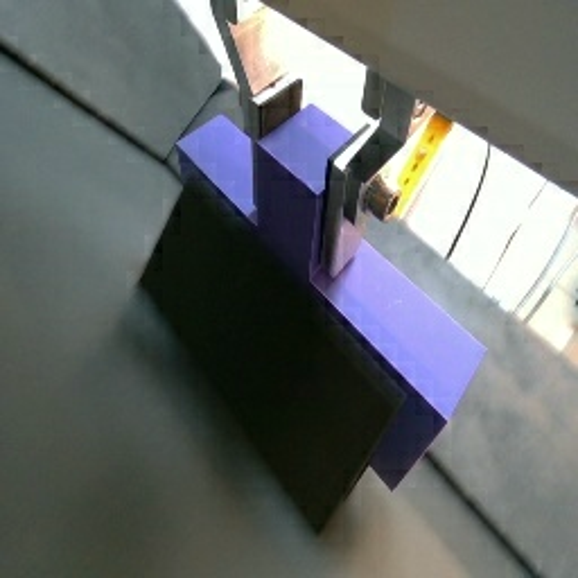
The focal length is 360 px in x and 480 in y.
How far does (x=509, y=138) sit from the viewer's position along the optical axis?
0.063 metres

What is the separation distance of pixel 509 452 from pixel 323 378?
289mm

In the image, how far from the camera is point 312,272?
0.142 meters

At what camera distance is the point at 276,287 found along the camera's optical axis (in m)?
0.143

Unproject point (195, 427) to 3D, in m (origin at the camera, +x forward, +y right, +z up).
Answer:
(0.123, -0.030, -0.036)

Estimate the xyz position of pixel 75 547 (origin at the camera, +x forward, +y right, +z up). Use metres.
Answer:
(0.069, -0.041, -0.038)

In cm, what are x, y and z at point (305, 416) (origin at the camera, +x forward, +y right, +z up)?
(13.2, 0.9, -3.5)

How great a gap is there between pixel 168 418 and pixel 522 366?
39.5 cm

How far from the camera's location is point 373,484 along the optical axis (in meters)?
0.196

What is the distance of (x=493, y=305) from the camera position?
41.7 cm

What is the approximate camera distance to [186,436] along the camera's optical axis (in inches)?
4.57

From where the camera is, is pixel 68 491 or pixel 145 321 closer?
pixel 68 491

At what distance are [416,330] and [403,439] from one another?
1.27 inches

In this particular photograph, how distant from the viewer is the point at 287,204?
13.0 centimetres

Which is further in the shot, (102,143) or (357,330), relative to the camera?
(102,143)

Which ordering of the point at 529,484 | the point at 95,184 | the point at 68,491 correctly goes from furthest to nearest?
the point at 529,484 → the point at 95,184 → the point at 68,491

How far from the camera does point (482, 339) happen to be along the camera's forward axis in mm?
389

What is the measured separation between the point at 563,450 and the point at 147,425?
0.389 metres

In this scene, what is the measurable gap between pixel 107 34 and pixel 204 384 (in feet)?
1.339

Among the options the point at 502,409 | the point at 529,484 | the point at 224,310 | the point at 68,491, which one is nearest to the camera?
the point at 68,491

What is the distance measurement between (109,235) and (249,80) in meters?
0.112

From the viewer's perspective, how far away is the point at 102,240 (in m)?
0.182

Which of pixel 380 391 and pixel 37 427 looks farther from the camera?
pixel 380 391
